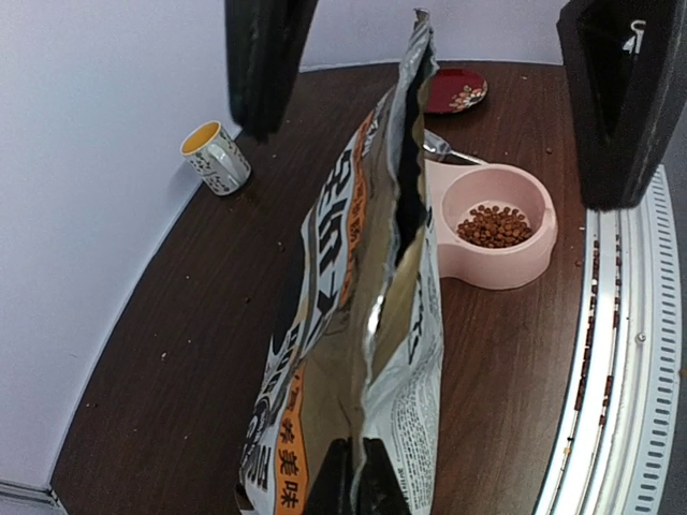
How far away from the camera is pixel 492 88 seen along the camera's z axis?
578 millimetres

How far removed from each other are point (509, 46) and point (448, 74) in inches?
7.26

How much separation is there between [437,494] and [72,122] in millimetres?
752

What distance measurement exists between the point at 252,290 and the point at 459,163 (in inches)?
13.85

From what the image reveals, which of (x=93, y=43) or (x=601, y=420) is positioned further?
(x=93, y=43)

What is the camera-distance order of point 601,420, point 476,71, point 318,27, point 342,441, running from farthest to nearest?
point 318,27 > point 476,71 > point 601,420 > point 342,441

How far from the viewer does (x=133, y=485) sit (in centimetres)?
39.2

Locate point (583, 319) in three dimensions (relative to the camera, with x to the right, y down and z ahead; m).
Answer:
(0.250, 0.054, 0.335)

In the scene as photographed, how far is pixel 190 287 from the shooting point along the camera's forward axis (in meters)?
0.552

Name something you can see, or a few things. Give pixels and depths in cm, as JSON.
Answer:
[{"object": "small cup", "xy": [215, 158], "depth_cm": 56.2}, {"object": "rail", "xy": [594, 322], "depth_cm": 32.8}]

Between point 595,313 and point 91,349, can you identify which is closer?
point 595,313

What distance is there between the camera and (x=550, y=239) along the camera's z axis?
0.358 metres

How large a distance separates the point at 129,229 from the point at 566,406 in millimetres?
744

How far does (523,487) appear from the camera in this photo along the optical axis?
273 mm

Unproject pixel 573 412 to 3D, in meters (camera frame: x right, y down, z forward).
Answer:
(0.218, 0.141, 0.292)

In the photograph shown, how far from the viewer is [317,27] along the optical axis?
2.514 ft

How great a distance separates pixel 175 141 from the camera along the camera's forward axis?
66.0cm

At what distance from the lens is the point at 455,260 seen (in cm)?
38.8
